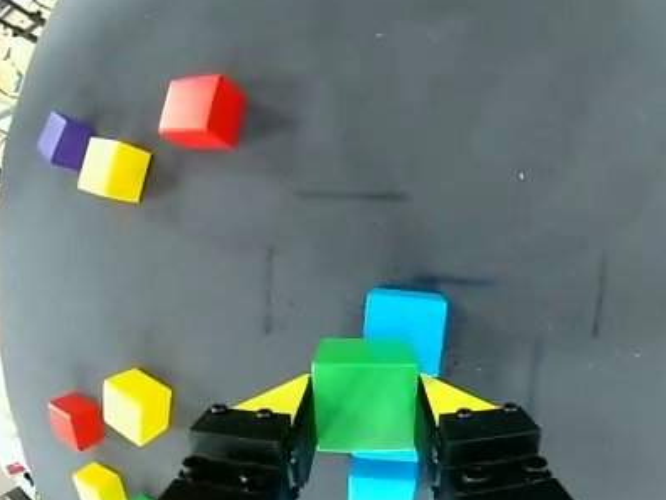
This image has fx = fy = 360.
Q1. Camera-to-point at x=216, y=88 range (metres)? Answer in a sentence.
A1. It's roughly 0.147 meters from the lens.

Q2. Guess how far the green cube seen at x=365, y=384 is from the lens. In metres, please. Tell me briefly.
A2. Around 0.096 meters.

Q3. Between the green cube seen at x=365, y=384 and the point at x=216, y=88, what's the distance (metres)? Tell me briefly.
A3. ~0.139 meters

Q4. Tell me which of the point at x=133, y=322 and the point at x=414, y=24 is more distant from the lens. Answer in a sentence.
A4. The point at x=133, y=322 is farther.

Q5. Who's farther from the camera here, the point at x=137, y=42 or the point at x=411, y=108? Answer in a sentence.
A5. The farther one is the point at x=137, y=42.

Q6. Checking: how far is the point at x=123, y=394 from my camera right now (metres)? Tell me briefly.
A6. About 0.157 meters from the camera.

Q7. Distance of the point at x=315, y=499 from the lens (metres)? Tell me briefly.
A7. 0.165 meters or so.

